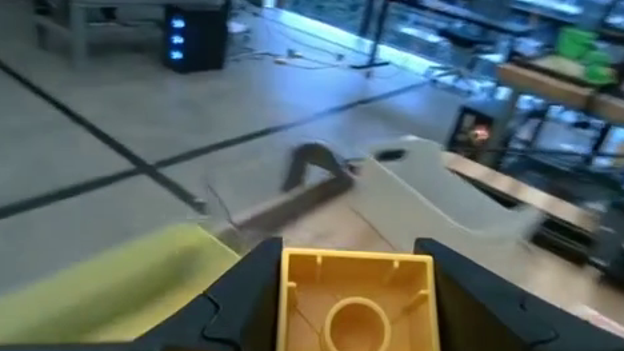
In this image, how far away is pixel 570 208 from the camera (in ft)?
2.199

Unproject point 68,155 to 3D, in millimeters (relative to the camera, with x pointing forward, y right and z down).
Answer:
(2174, -1221, -100)

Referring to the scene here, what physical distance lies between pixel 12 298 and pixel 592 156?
10.090 feet

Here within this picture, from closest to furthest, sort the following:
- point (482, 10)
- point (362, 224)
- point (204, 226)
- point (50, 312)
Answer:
point (50, 312)
point (204, 226)
point (362, 224)
point (482, 10)

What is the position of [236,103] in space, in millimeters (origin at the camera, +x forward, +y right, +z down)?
(3180, -549, -525)

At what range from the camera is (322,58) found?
4580 millimetres

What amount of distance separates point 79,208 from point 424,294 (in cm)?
200.3

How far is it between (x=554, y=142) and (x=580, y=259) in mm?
2727

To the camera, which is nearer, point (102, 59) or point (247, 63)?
point (102, 59)

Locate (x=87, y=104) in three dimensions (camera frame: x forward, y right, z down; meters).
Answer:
(2.722, -1.408, -0.442)

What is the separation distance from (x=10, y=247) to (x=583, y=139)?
3.391m

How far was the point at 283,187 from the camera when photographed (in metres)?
0.575

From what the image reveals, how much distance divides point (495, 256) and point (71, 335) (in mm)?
401

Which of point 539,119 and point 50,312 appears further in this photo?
point 539,119

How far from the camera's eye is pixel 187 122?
2.759 metres

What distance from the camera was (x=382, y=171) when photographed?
50.8 cm

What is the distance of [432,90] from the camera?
4.344m

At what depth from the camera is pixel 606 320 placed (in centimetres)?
43.2

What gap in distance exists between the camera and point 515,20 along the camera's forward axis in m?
3.771

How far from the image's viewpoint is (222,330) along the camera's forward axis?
0.063 meters

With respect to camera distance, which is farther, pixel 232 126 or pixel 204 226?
pixel 232 126

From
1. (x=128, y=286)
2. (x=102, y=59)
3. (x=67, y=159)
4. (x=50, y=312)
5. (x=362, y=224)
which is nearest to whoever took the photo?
(x=50, y=312)

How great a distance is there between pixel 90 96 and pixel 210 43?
1149 millimetres
